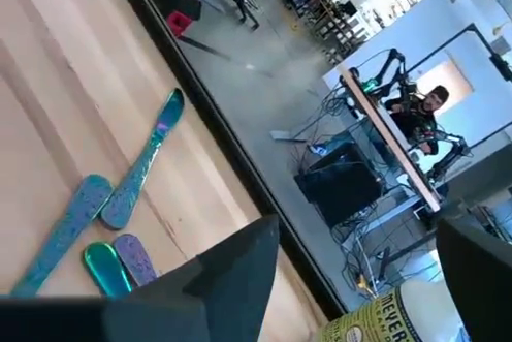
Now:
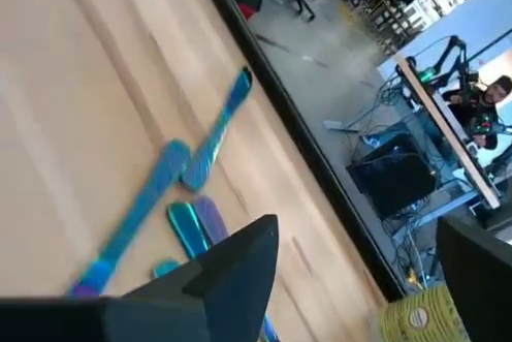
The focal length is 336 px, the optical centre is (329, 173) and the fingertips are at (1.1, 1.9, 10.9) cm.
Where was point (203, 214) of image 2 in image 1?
[126, 254]
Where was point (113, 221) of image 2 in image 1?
[17, 271]
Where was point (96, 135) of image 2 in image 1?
out of view
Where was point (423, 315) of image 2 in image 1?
[358, 334]
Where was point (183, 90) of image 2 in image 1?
[103, 117]
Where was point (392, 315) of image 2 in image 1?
[330, 335]
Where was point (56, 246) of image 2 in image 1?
out of view
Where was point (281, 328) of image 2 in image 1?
out of view
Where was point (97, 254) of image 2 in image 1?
out of view
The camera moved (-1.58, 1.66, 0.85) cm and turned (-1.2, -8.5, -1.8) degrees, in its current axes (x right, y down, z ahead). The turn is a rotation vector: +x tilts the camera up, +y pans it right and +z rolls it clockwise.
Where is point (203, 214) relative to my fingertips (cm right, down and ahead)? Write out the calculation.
Match in image 1: (126, 254)
Lens distortion: small
Without the rotation = (126, 254) rotated by (1.2, 8.5, 1.8) degrees = (187, 236)
Parallax in y = 236 - 214 = 22 px
Pixels from centre = 236 - 173 = 63 px
Depth = (focal length * move down - pixels from centre * move ahead) / parallax = (336 * 1.66 - 63 * 0.85) / 22 = (557.76 - 53.55) / 22 = 504.21 / 22 = 22.9 cm
Right of the camera = (x - centre x) * depth / focal length = (203 - 329) * 22.9 / 336 = -8.6 cm
Down from the camera = (y - centre y) * depth / focal length = (214 - 173) * 22.9 / 336 = 2.8 cm
Offset = (right, down, depth) - fingertips = (-8.6, 2.8, 22.9) - (1.1, 1.9, 10.9) = (-9.7, 0.9, 12.0) cm
If I closed now, would that point be between the fingertips? no
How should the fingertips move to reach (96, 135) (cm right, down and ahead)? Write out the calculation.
Match in image 1: out of view, so can't triangulate
Depth by eye ≈ 20.8 cm
Right of the camera ≈ -14.6 cm
Down from the camera ≈ -2.4 cm
Offset = (right, down, depth) - fingertips = (-14.6, -2.4, 20.8) - (1.1, 1.9, 10.9) = (-15.7, -4.3, 9.9) cm
If I closed now, would that point be between the fingertips? no
